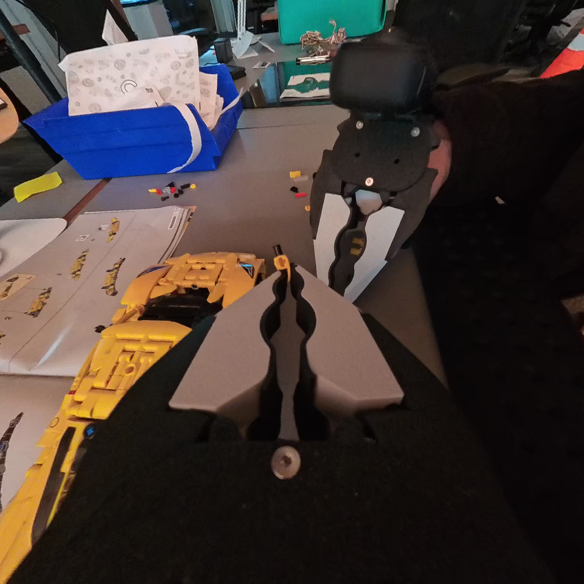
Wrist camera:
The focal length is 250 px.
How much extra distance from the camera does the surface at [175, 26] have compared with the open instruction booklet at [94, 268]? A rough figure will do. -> 3956 millimeters more distance.
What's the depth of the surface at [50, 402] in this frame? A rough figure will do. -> That's 196 millimeters.
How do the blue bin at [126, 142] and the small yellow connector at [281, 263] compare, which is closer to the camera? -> Going with the small yellow connector.
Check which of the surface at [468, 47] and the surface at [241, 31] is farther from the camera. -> The surface at [241, 31] is farther.
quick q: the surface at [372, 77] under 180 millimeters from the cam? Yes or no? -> yes
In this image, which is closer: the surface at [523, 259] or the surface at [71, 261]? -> The surface at [523, 259] is in front.
